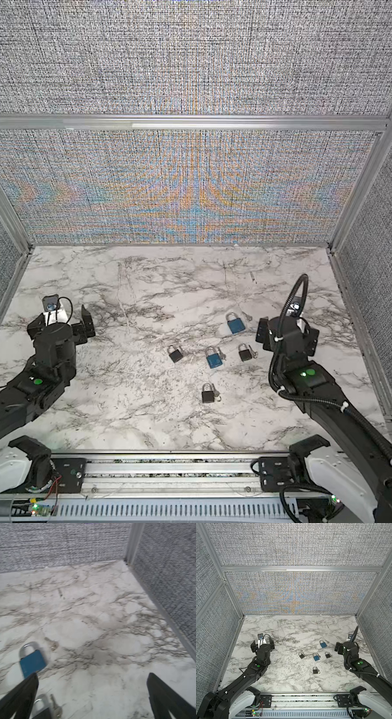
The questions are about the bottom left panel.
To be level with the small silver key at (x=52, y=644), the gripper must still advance 15.3 centimetres.
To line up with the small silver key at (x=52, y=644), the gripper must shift left.
